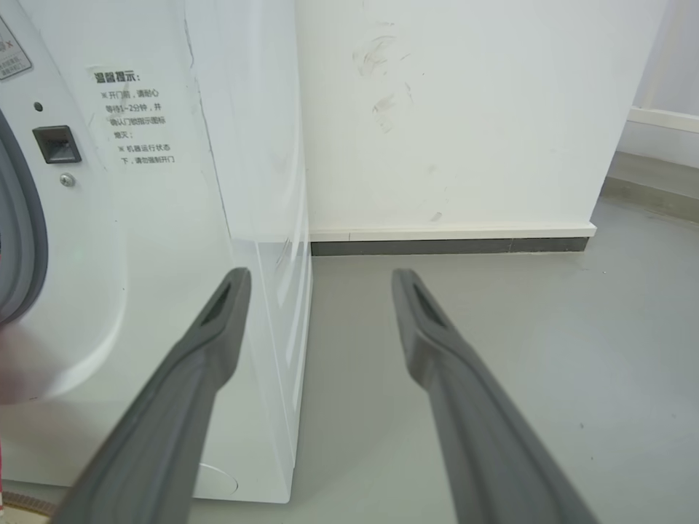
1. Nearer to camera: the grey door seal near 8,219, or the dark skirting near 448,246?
The grey door seal.
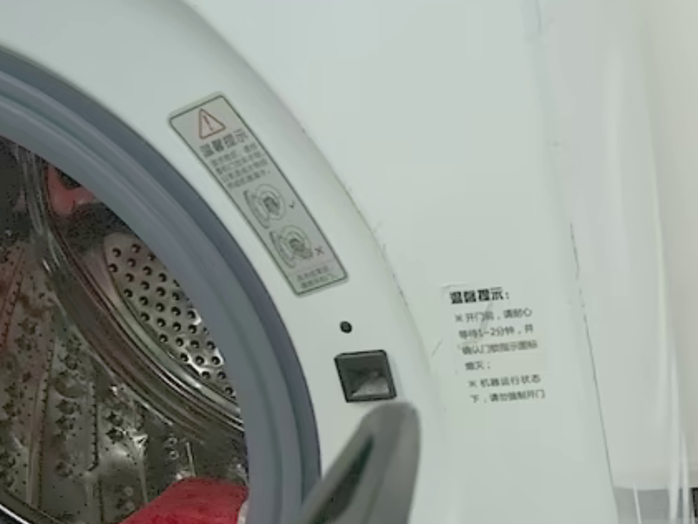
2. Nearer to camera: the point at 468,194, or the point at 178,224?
The point at 468,194.
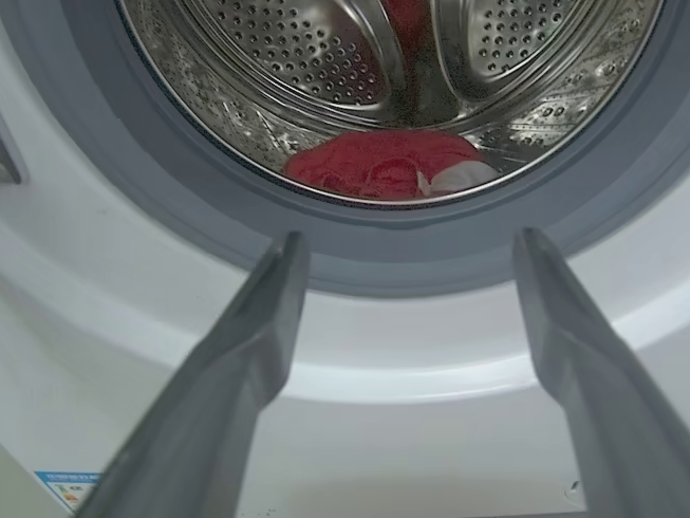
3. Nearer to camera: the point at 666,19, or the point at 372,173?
The point at 666,19.
